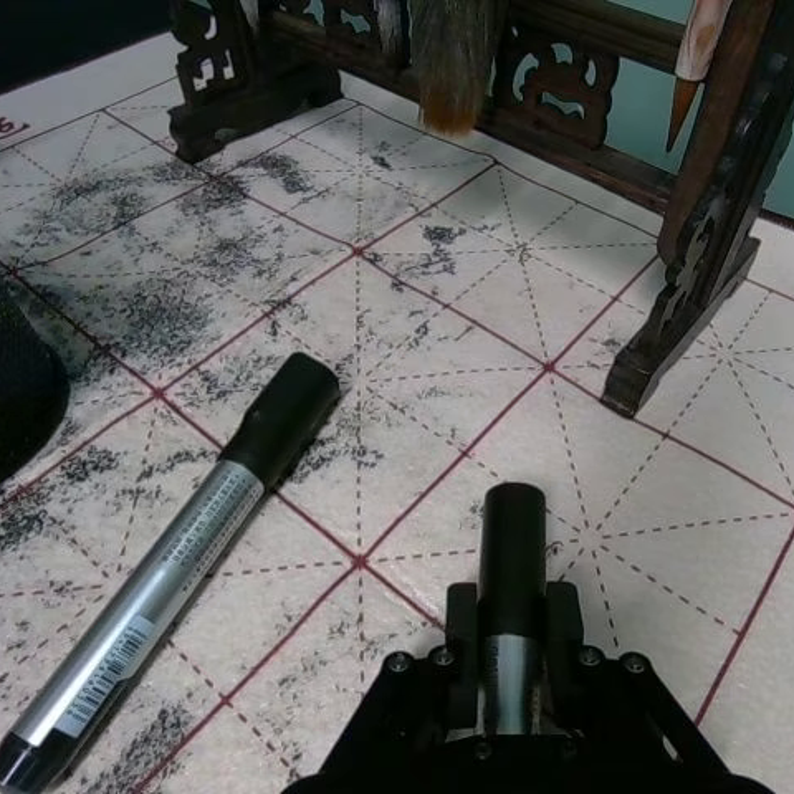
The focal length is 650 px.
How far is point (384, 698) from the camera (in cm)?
13.1
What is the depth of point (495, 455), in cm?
21.9
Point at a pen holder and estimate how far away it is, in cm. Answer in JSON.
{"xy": [12, 387], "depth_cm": 20.2}
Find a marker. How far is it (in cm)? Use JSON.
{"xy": [291, 409], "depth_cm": 20.9}
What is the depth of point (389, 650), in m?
0.178
